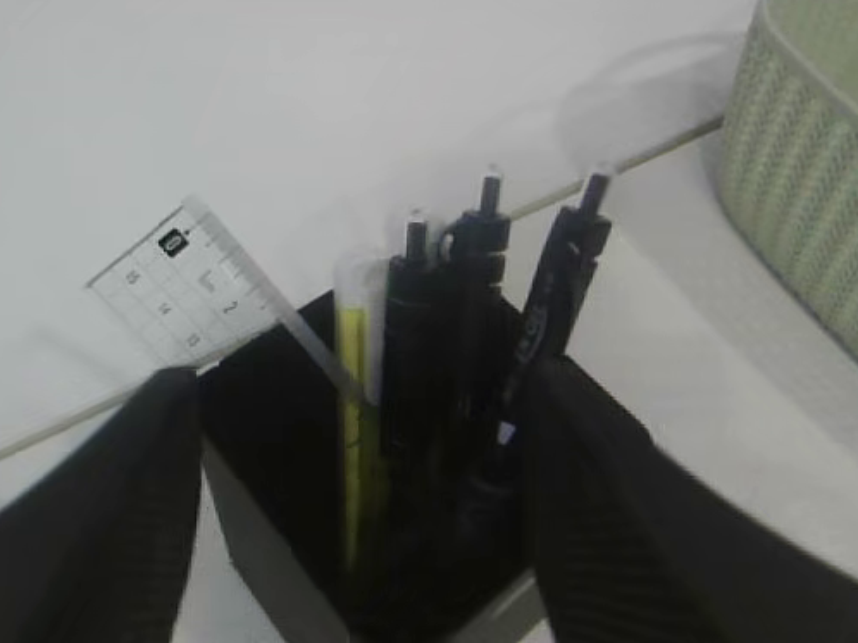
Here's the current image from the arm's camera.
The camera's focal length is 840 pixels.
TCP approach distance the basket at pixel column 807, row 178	17 centimeters
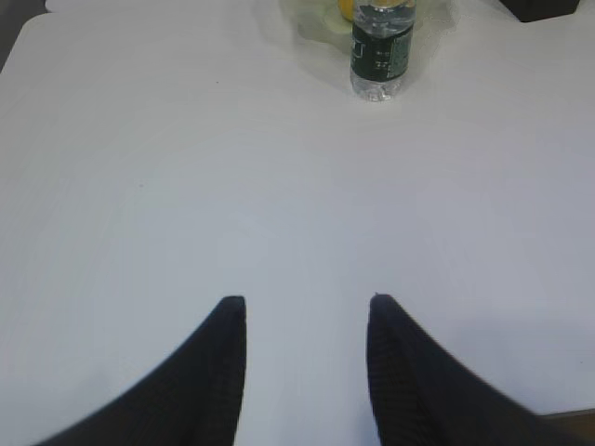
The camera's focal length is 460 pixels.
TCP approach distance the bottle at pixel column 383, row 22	36 centimeters
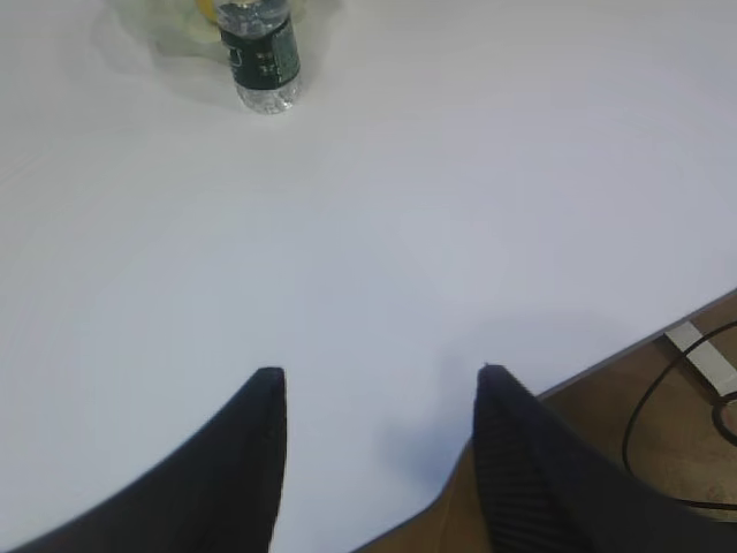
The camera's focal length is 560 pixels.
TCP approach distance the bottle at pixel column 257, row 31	38 centimeters
